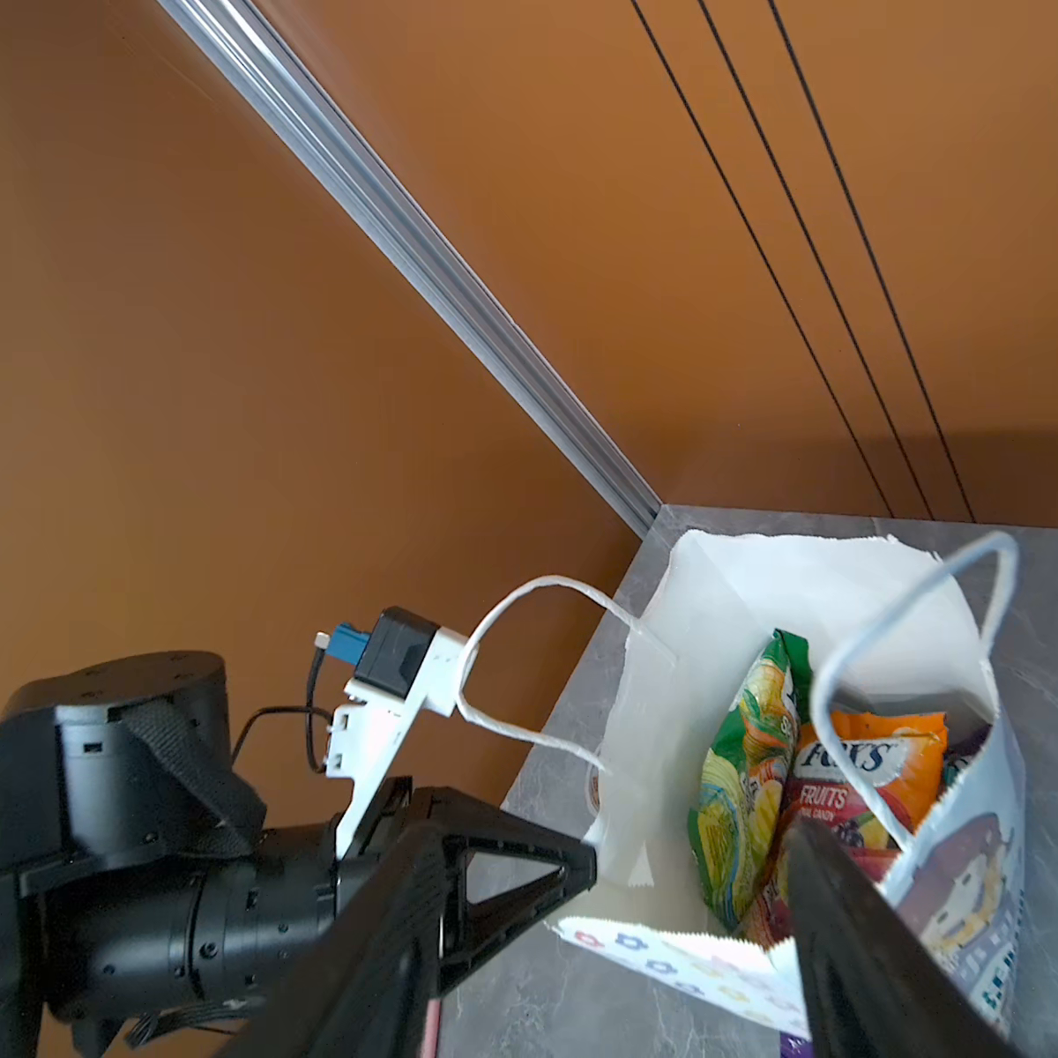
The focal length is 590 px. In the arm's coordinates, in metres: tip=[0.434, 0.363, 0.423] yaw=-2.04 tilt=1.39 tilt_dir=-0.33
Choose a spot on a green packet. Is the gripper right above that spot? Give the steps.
Green packet: pixel (748, 762)
Spot straight below the gripper: below the image
Offset right in the image ≈ -0.071 m
Offset up in the image ≈ 0.149 m
Image right, in the arm's axes = (cos(yaw), sin(yaw)) = (cos(-2.04), sin(-2.04)) = (-0.452, -0.892)
Image up, in the arm's axes = (-sin(yaw), cos(yaw)) = (0.892, -0.452)
Move = offset right × image right + offset up × image up = -0.071 × (-0.452, -0.892) + 0.149 × (0.892, -0.452) = (0.165, -0.004) m
New position = tip + move = (0.434, 0.363) + (0.165, -0.004) = (0.599, 0.359) m
Distance to move = √(0.165² + (-0.004)²) = 0.165 m
Lined up (within 0.02 m)? 0.165 ≥ 0.02, so no
